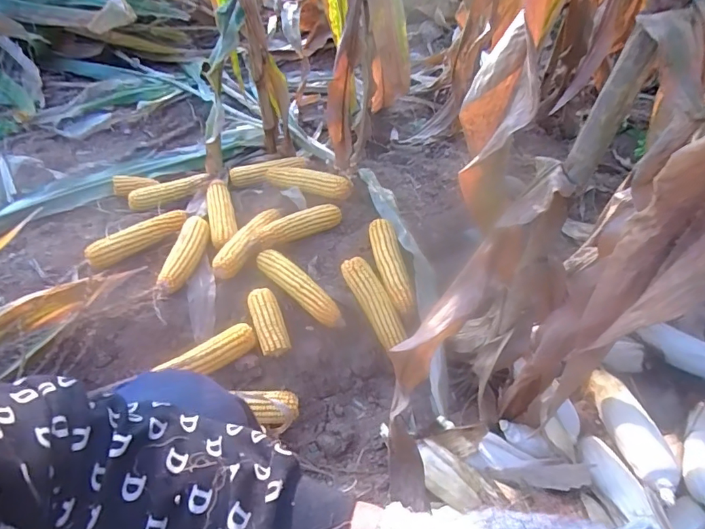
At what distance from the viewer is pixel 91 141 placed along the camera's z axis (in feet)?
4.274

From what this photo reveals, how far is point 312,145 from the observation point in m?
1.274

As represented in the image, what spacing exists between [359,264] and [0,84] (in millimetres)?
1297

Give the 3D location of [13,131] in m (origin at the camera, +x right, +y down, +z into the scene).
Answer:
(-0.905, -0.354, 1.293)

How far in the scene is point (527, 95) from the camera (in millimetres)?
439

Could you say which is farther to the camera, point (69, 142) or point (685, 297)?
point (69, 142)

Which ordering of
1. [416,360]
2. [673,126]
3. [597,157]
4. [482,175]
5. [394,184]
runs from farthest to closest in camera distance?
[394,184] > [416,360] > [482,175] > [597,157] > [673,126]

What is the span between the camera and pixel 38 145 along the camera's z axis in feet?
4.165

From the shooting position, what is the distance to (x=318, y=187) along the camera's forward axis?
1.124 meters

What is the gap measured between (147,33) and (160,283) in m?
0.999

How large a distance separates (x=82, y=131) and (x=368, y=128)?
772 millimetres

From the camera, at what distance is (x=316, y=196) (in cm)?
112.9

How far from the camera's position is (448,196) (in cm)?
113.7

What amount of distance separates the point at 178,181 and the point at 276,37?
2.235 feet

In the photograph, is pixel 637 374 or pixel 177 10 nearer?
pixel 637 374

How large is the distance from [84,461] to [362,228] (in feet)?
2.748

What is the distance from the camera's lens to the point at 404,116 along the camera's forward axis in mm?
1459

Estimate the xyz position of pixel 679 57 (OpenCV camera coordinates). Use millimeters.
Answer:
(243, -153, 355)

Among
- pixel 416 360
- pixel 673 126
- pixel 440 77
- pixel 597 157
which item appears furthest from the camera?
pixel 440 77

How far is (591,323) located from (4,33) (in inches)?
67.24

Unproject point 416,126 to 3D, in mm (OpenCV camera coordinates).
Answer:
(189, -408, 1416)

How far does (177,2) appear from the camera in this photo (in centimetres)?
156.5

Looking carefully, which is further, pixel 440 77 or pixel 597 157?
pixel 440 77
